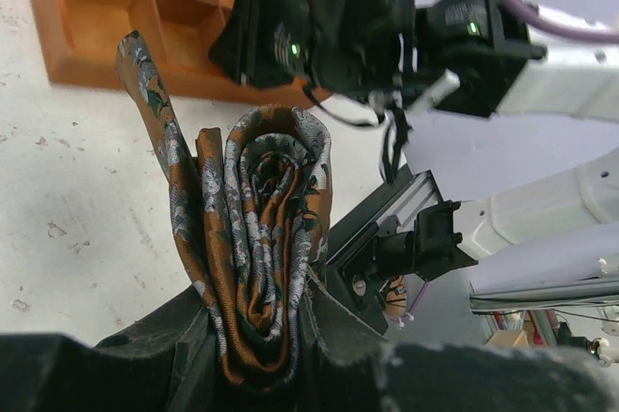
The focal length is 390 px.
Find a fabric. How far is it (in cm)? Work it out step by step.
Location: (251, 191)
Edges: (171, 223), (329, 170)
Apparent span = √((329 - 171)² + (223 - 170)²) = 167 px
Real span ≈ 5.2 cm
Depth = focal length · real span / apparent span = 390 · 5.2 / 167 = 12.1 cm
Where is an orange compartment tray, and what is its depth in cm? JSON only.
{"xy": [83, 26], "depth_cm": 35.2}
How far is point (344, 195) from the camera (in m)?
0.589
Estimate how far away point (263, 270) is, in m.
0.107
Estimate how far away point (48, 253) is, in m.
0.297
